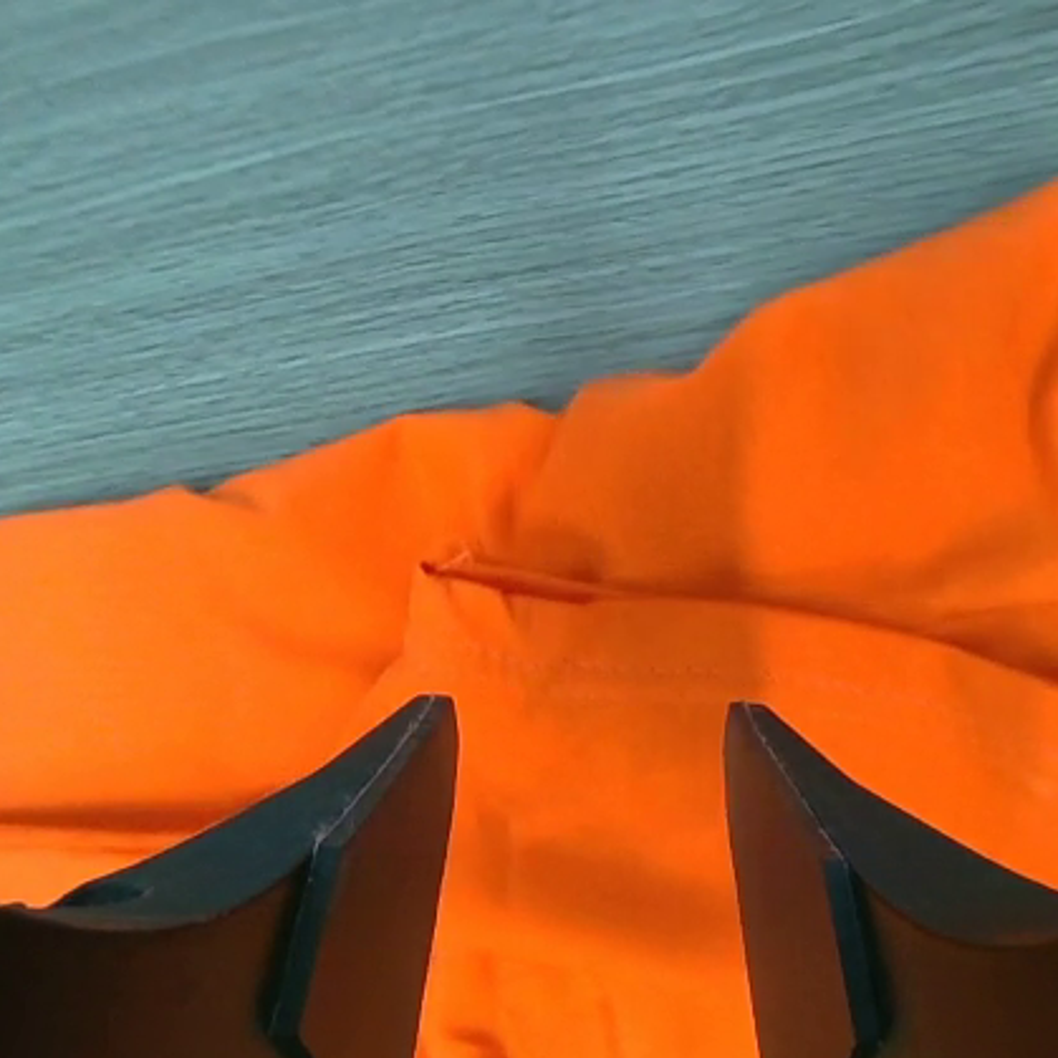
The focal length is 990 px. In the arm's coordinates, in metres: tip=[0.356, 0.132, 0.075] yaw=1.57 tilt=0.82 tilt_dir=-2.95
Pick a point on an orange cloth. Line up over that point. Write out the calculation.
Orange cloth: pixel (1016, 503)
Where the gripper would land: (626, 686)
Gap right in the image ≈ 0.069 m
Gap up in the image ≈ 0.034 m
Image right, in the arm's axes = (cos(yaw), sin(yaw)) = (cos(1.57), sin(1.57)) = (0.001, 1.000)
Image up, in the arm's axes = (-sin(yaw), cos(yaw)) = (-1.000, 0.001)
Move = gap right · image right + gap up · image up = 0.069 · (0.001, 1.000) + 0.034 · (-1.000, 0.001) = (-0.034, 0.069) m
New position = tip + move = (0.356, 0.132) + (-0.034, 0.069) = (0.322, 0.201) m
Distance to move = √((-0.034)² + 0.069²) = 0.077 m
Lined up already (within 0.02 m)? 0.077 ≥ 0.02, so no
